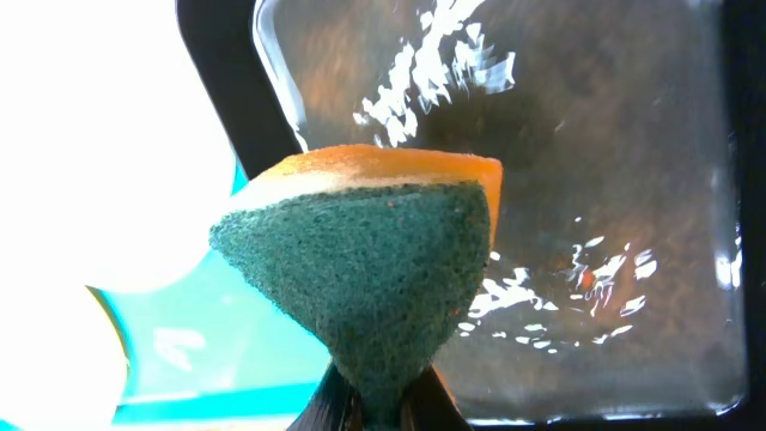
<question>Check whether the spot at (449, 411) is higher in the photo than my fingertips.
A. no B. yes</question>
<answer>A. no</answer>
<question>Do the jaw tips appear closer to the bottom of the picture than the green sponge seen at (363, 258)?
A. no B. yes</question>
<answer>B. yes</answer>
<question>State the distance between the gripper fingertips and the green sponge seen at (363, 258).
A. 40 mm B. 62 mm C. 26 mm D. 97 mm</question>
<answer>A. 40 mm</answer>
